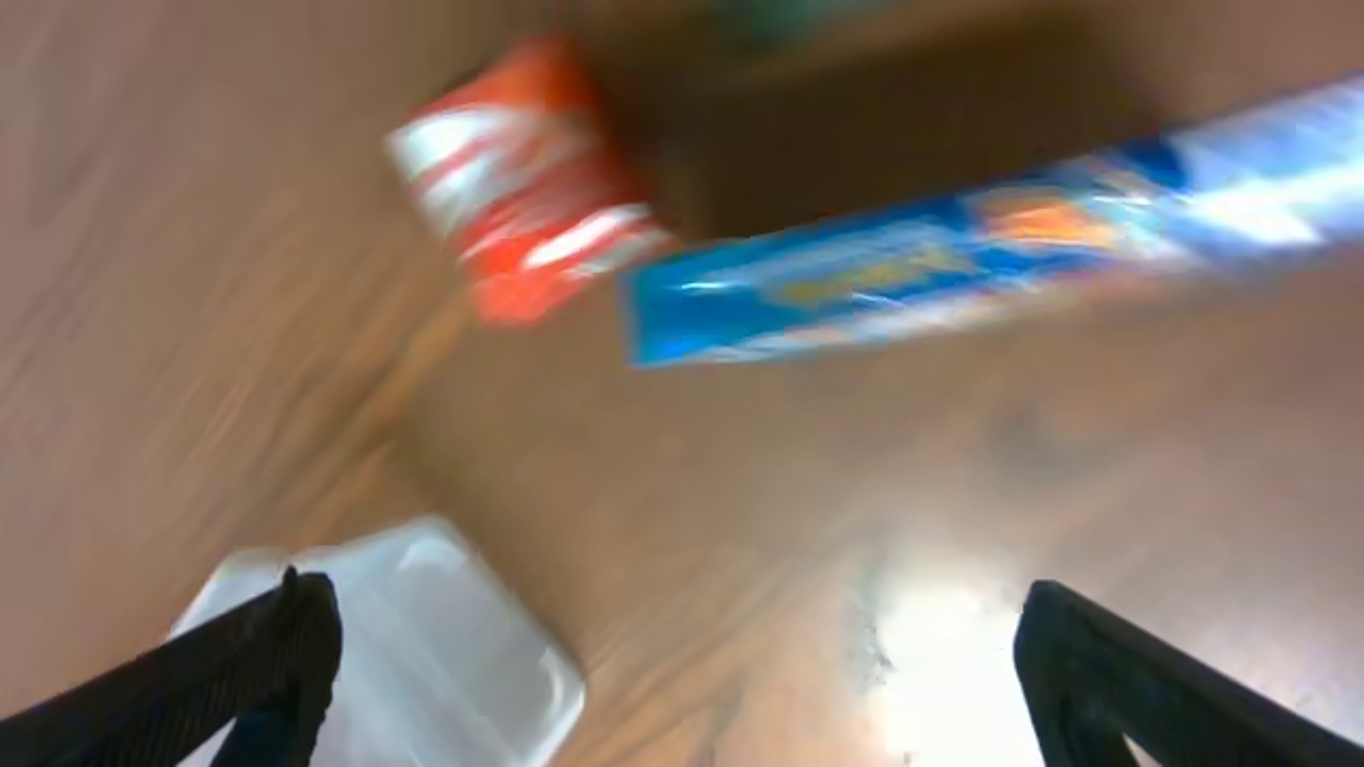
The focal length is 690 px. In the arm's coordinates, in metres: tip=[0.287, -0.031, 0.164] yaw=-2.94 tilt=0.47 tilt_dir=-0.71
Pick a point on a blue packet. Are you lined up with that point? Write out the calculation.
Blue packet: pixel (960, 239)
Going straight down, the gripper lands at: (815, 445)
Gap right in the image ≈ 0.040 m
Gap up in the image ≈ 0.061 m
Image right, in the arm's axes = (cos(yaw), sin(yaw)) = (cos(-2.94), sin(-2.94)) = (-0.980, -0.200)
Image up, in the arm's axes = (-sin(yaw), cos(yaw)) = (0.200, -0.980)
Move = gap right * image right + gap up * image up = 0.040 * (-0.980, -0.200) + 0.061 * (0.200, -0.980) = (-0.027, -0.068) m
Goal = tip + move = (0.287, -0.031) + (-0.027, -0.068) = (0.260, -0.099) m
Length of the move = sqrt((-0.027)^2 + (-0.068)^2) = 0.073 m
Lined up (within 0.02 m)? 0.073 >= 0.02, so no
